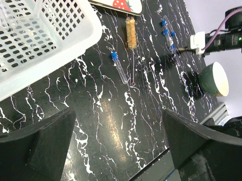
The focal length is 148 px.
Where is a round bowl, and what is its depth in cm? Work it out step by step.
Pixel: (214, 78)
Endpoints: (208, 65), (218, 96)
Size in pixels = sqrt((218 - 208)**2 + (96 - 65)**2) = 33 px
Physical size ~ 13.8 cm
Depth = focal length * physical size / size in pixels = 148 * 13.8 / 33 = 61.9 cm
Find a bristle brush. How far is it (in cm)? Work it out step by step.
Pixel: (130, 28)
Endpoints: (130, 18), (134, 84)
Size in pixels = sqrt((134 - 130)**2 + (84 - 18)**2) = 66 px
Physical size ~ 20.1 cm
Depth = focal length * physical size / size in pixels = 148 * 20.1 / 66 = 45.1 cm
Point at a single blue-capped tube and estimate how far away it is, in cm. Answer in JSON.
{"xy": [120, 69], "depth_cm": 39.9}
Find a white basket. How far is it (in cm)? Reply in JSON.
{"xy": [75, 34], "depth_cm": 27.6}
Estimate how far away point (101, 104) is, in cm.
34.4
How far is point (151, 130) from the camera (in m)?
0.422
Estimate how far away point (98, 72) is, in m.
0.357
